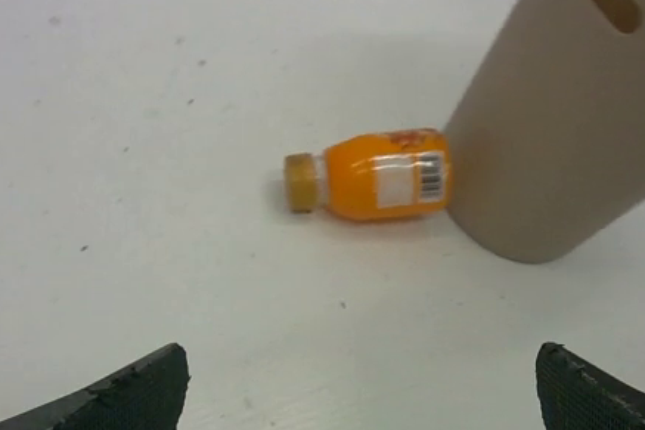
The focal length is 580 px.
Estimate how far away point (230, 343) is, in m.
0.365
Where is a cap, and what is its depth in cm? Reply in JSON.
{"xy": [297, 166], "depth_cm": 40.6}
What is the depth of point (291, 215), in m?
0.429
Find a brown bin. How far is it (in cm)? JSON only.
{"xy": [629, 62], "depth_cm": 32.0}
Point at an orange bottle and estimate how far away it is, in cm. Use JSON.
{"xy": [380, 176], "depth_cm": 40.4}
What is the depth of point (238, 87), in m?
0.470
